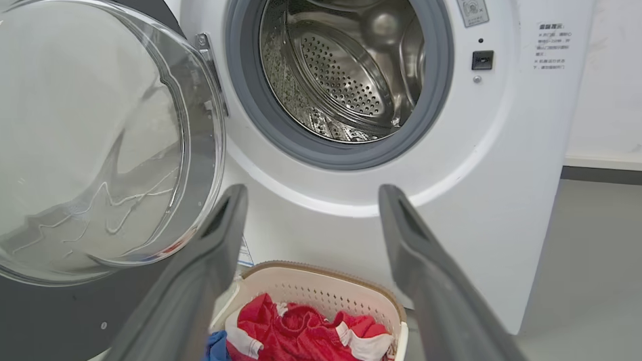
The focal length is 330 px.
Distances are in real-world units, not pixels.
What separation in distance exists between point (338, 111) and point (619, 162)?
761mm

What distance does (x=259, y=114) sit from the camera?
57.1 centimetres

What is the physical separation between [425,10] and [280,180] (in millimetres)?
364

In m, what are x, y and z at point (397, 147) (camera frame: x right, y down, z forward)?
(0.110, -0.050, 0.496)

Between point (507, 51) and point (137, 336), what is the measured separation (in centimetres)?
43.6

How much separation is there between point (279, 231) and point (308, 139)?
204mm

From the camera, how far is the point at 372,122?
86.7 centimetres

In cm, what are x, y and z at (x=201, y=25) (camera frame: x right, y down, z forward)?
(-19.3, -25.0, 52.3)

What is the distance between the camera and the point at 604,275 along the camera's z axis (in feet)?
2.27

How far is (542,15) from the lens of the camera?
33.7cm

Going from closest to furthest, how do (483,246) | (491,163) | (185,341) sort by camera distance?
(185,341) → (491,163) → (483,246)

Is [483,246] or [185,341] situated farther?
[483,246]

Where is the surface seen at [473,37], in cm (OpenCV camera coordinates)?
(17.5, -16.5, 38.7)

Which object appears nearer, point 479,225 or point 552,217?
point 479,225

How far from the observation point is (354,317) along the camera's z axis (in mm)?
584

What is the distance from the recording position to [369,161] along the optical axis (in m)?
0.53

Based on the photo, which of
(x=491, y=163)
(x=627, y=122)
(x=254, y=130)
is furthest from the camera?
(x=627, y=122)

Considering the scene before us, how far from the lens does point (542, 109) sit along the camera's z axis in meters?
0.38

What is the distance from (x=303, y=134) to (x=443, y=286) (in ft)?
1.79

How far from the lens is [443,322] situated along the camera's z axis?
7.0 centimetres

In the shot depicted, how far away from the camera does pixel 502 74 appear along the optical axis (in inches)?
15.50

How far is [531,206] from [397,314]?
244 millimetres

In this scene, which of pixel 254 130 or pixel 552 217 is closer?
pixel 254 130
